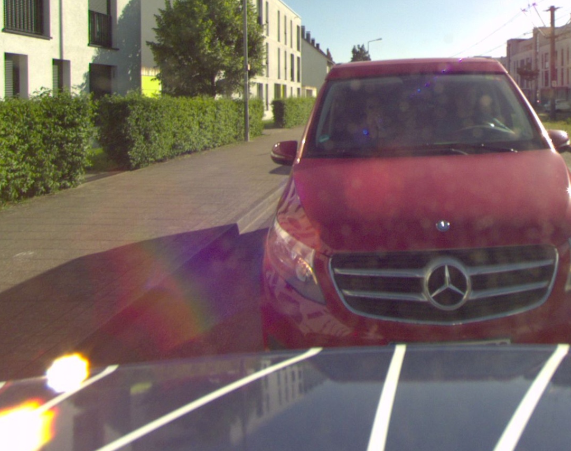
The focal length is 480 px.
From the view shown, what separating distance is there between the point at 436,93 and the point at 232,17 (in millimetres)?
14964

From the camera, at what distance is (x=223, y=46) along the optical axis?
17.1 metres

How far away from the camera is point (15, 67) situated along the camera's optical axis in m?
12.7

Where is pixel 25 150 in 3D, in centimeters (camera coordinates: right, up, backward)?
(-347, 113, -770)

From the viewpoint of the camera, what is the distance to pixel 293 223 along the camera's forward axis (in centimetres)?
264

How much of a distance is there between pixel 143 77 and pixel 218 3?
5470mm

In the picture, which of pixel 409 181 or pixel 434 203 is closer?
pixel 434 203

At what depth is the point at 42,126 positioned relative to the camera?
7980 millimetres

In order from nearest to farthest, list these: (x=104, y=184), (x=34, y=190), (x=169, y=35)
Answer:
(x=34, y=190)
(x=104, y=184)
(x=169, y=35)

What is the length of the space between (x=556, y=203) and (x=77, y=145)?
7692 millimetres

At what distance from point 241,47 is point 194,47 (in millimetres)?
2122

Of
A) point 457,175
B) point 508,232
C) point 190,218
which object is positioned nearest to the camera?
point 508,232

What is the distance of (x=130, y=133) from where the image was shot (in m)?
10.4

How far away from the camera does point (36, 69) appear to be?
1306 cm

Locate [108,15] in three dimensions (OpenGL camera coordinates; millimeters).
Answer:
(-5421, 6578, -15713)

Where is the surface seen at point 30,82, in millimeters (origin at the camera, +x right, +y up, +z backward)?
(-5954, 3564, -12982)

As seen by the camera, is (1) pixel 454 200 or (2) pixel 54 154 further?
(2) pixel 54 154

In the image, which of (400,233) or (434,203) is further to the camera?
(434,203)

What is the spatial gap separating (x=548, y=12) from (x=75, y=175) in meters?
27.8

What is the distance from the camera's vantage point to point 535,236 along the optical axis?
84.6 inches

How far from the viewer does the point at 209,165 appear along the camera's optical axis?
12126 millimetres

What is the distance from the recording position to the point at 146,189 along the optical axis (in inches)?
365

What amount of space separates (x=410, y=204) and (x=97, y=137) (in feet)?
29.9
